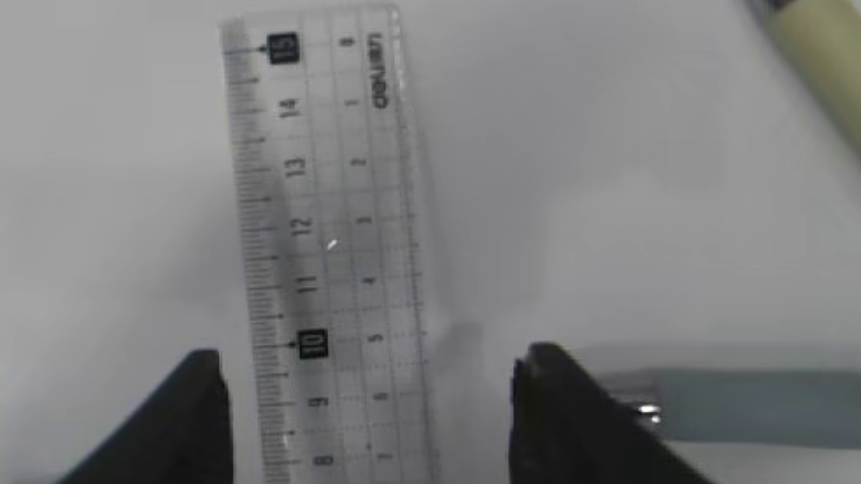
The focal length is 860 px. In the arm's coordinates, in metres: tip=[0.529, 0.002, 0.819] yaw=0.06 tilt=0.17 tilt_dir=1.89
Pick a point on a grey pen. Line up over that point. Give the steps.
Grey pen: pixel (767, 405)
Where the gripper would land: (371, 300)
Error right in the image ~ 0.064 m
Error up in the image ~ -0.014 m
Image right, in the arm's axes = (cos(yaw), sin(yaw)) = (cos(0.06), sin(0.06)) = (0.998, 0.060)
Image up, in the arm's axes = (-sin(yaw), cos(yaw)) = (-0.060, 0.998)
Move = error right * image right + error up * image up = 0.064 * (0.998, 0.060) + (-0.014) * (-0.060, 0.998) = (0.065, -0.010) m
Goal = tip + move = (0.529, 0.002) + (0.065, -0.010) = (0.594, -0.008) m
Length of the move = sqrt(0.065**2 + (-0.010)**2) = 0.066 m
Lined up before the move (within 0.02 m)? 0.066 >= 0.02, so no
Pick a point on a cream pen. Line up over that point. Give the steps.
Cream pen: pixel (846, 67)
Where the gripper would land: (371, 300)
Error right in the image ~ 0.073 m
Error up in the image ~ 0.040 m
Image right, in the arm's axes = (cos(yaw), sin(yaw)) = (cos(0.06), sin(0.06)) = (0.998, 0.060)
Image up, in the arm's axes = (-sin(yaw), cos(yaw)) = (-0.060, 0.998)
Move = error right * image right + error up * image up = 0.073 * (0.998, 0.060) + 0.040 * (-0.060, 0.998) = (0.070, 0.044) m
Goal = tip + move = (0.529, 0.002) + (0.070, 0.044) = (0.599, 0.046) m
Length of the move = sqrt(0.070**2 + 0.044**2) = 0.083 m
Lined up before the move (within 0.02 m)? 0.083 >= 0.02, so no
